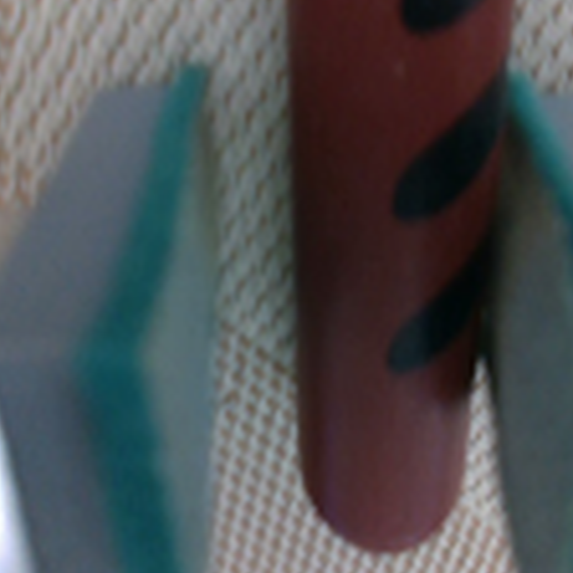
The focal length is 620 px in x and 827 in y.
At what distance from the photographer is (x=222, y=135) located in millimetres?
63

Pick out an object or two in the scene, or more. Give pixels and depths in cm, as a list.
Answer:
- sausage (391, 243): 4.8 cm

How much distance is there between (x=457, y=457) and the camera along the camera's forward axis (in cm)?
6.2

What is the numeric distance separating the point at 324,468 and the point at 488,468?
28mm

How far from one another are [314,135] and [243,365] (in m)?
0.031

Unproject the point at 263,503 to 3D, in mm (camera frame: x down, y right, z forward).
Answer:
(21, -3, 80)

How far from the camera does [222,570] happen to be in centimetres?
8.4

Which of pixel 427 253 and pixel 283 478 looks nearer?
pixel 427 253

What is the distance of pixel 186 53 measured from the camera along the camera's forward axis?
0.061 metres

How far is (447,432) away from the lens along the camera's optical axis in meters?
0.058

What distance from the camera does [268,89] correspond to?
0.062 meters

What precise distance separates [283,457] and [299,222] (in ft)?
0.104

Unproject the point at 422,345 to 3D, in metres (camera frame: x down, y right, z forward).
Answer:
(0.004, 0.011, 0.052)

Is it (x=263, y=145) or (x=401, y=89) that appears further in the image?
(x=263, y=145)

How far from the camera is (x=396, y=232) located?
4.8 cm

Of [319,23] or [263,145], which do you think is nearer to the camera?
[319,23]

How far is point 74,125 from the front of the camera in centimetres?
6.2

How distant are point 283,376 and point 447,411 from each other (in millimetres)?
23
